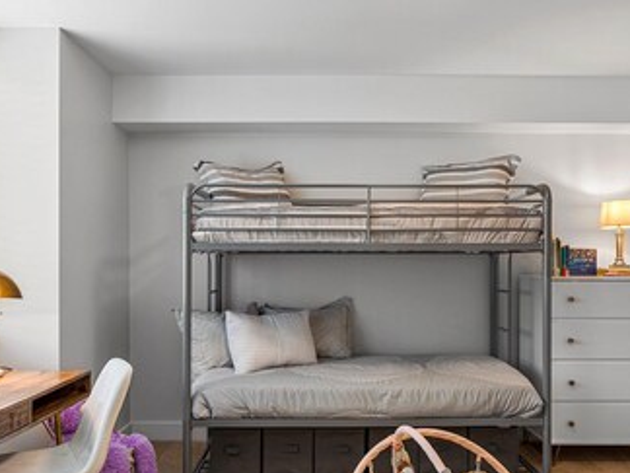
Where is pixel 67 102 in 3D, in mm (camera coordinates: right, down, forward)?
(-1281, -688, 3372)

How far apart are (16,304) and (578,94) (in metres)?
3.51

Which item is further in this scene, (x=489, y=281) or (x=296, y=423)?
(x=489, y=281)

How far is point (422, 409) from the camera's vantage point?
3.27 meters

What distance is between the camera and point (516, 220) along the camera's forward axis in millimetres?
3521

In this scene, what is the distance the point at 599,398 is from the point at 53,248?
3132 mm

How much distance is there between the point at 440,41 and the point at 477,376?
6.01 ft

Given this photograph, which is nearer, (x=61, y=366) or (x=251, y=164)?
(x=61, y=366)

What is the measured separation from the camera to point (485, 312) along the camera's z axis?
14.3 feet

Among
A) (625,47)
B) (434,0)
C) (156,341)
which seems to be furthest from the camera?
(156,341)

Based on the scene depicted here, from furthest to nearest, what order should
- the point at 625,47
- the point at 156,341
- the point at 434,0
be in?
1. the point at 156,341
2. the point at 625,47
3. the point at 434,0

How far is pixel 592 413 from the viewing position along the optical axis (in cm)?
362

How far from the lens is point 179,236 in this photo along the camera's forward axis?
4.38m

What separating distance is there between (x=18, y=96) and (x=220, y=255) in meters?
1.60

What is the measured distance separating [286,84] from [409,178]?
106cm

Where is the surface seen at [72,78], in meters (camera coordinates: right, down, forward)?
(-1.28, -0.83, 3.47)

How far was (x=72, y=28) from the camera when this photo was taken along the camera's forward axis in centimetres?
333

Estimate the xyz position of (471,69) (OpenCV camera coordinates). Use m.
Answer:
(0.96, -1.01, 3.91)

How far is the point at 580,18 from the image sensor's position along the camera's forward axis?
314cm

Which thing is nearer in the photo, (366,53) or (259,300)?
(366,53)

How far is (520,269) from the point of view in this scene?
435cm

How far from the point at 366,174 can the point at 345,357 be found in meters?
1.27

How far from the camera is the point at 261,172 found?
168 inches
